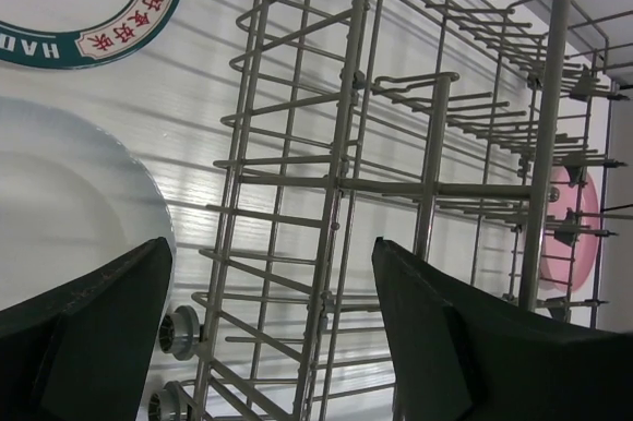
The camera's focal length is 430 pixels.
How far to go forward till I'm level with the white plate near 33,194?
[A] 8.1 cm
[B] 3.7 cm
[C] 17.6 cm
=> [A]
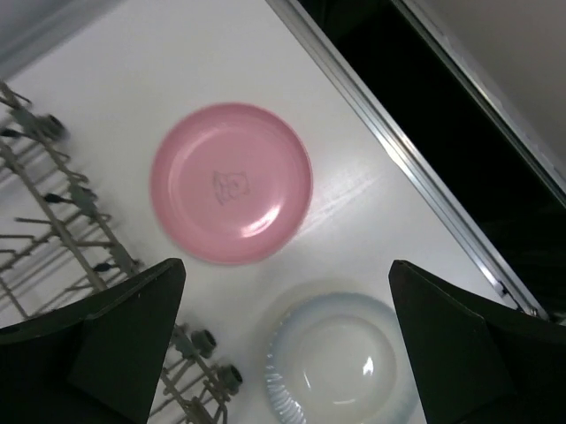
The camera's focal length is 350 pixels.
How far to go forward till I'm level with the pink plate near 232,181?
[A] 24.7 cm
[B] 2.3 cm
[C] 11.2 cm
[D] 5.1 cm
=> [A]
